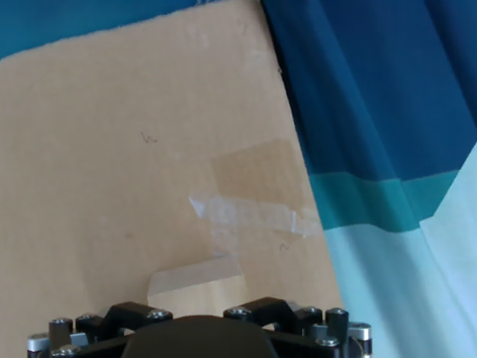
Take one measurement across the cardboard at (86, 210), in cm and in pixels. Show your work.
Real span ≈ 19.2 cm
Endpoints: (56, 42), (103, 306)
Span in pixels = √((103 − 56)² + (306 − 42)²) = 268 px
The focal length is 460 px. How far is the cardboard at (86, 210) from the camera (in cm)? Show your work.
Distance = focal length × real span / span in pixels = 460 × 19.2 / 268 = 33.0 cm
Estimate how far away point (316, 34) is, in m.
0.301
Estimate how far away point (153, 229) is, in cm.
32.9
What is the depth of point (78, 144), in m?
0.326
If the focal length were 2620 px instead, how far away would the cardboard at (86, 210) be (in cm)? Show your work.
Distance = focal length × real span / span in pixels = 2620 × 19.2 / 268 = 187.7 cm
